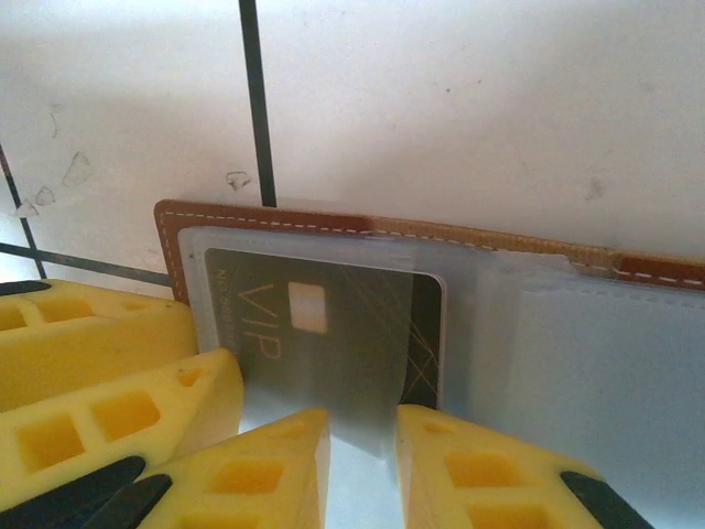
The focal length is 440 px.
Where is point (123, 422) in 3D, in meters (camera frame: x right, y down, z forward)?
(-0.043, 0.029, 0.082)

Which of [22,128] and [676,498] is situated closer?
[676,498]

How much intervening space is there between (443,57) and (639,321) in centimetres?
5.2

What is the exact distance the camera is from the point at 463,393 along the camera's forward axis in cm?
8.3

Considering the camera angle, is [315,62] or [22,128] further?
[22,128]

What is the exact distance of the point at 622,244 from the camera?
71mm

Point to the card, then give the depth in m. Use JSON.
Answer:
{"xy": [361, 419], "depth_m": 0.098}

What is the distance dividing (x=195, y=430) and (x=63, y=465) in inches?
0.83

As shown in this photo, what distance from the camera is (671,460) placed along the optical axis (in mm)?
71

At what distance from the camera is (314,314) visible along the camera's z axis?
92mm

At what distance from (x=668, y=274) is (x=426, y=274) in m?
0.038

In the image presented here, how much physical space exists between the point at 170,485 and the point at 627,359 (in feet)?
0.235

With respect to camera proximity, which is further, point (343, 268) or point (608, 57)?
point (343, 268)

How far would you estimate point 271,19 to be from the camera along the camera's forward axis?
8.2cm

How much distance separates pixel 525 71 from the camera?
0.068m

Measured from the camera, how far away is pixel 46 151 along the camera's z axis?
12.5 cm

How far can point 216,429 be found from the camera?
3.53 inches

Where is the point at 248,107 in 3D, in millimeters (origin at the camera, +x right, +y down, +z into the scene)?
(-22, -34, 91)
